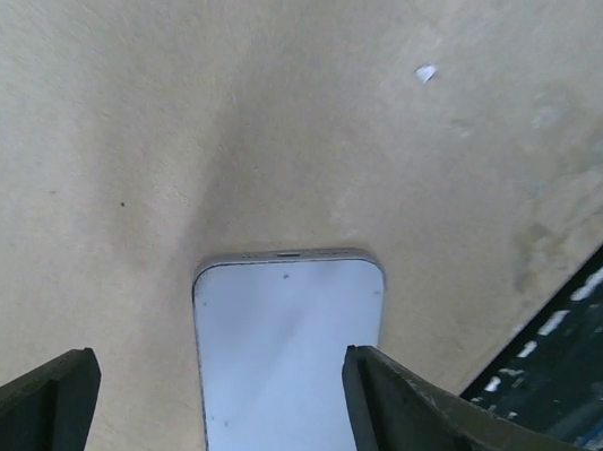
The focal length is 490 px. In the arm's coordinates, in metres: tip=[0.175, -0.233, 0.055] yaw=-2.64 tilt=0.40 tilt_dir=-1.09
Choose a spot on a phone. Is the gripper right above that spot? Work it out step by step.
Phone: at (289, 305)
Where the gripper would land: (226, 304)
Gap right in the image ≈ 0.023 m
Gap up in the image ≈ 0.000 m
Image right, in the arm's axes = (cos(yaw), sin(yaw)) = (cos(-2.64), sin(-2.64)) = (-0.877, -0.481)
Image up, in the arm's axes = (-sin(yaw), cos(yaw)) = (0.481, -0.877)
Move = gap right × image right + gap up × image up = 0.023 × (-0.877, -0.481) + 0.000 × (0.481, -0.877) = (-0.020, -0.011) m
New position = tip + move = (0.175, -0.233) + (-0.020, -0.011) = (0.155, -0.244) m
Length of the move = √((-0.020)² + (-0.011)²) = 0.023 m
Lined up (within 0.02 m)? 0.023 ≥ 0.02, so no
